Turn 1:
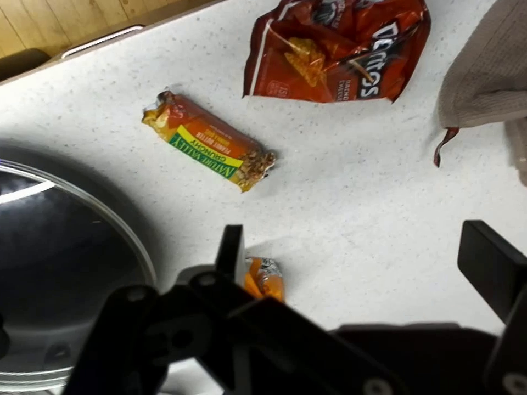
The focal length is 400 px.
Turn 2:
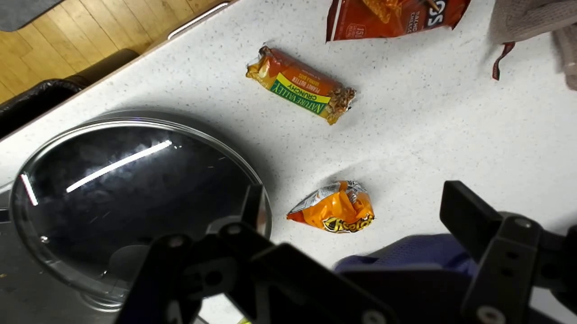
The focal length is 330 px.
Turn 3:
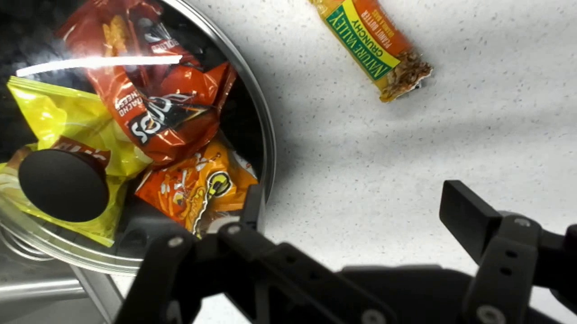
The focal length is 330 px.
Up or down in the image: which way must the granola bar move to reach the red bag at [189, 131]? Down
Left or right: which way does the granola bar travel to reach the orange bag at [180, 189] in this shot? Left
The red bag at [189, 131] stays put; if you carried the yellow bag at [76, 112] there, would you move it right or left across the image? Right
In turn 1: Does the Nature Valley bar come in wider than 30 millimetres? Yes
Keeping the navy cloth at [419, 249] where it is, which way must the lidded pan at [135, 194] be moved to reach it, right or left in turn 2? Right
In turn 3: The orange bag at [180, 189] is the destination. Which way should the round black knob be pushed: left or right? Right
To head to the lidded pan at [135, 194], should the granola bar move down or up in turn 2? Down
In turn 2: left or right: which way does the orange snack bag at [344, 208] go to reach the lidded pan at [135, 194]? Left
